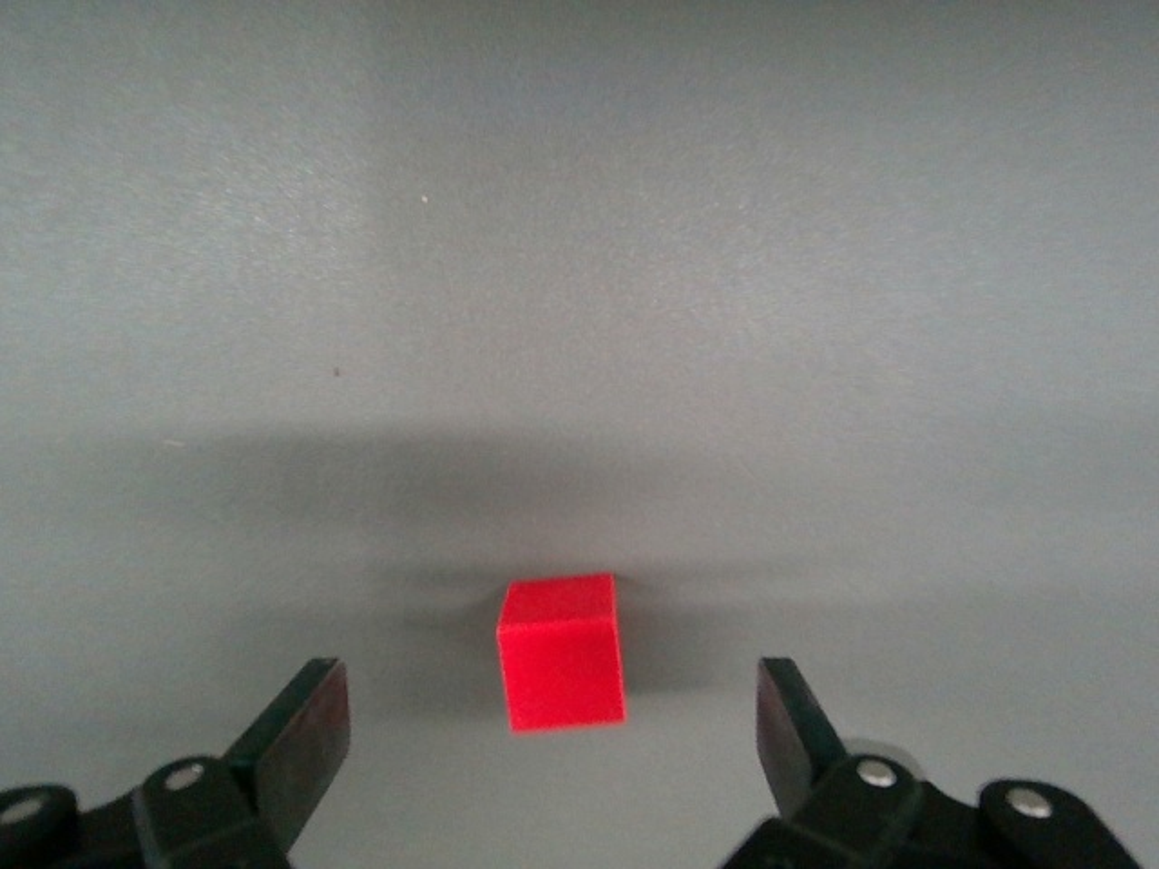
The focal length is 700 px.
<question>Could you tell me the width of the red cube? Use cm. Answer in JSON.</question>
<answer>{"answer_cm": 3.5}</answer>
<question>What distance separates the red cube from the camera? Use cm. Answer in JSON.</question>
<answer>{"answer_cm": 20.3}</answer>
